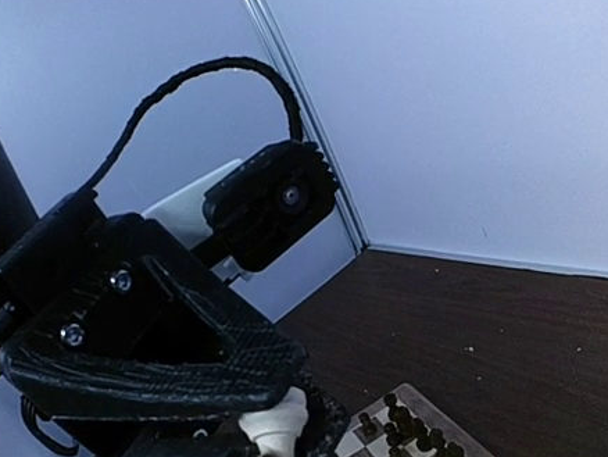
The z-distance from the camera to the spot at 353,177 is 90.7cm.
Going straight from the spot at 82,32 to the spot at 353,177 covers 55.7cm.
Between the spot at 325,99 and the spot at 214,207, the one that comes first in depth is the spot at 214,207.
Seen from the camera, the spot at 429,206 lies at a depth of 79.0cm.
From the viewpoint of this photo, the spot at 113,178 is 69.7cm away.
Relative to the camera, the spot at 82,32 sits at a depth of 64.5cm.
Judging by eye, the spot at 186,200 is 18.3cm from the camera.
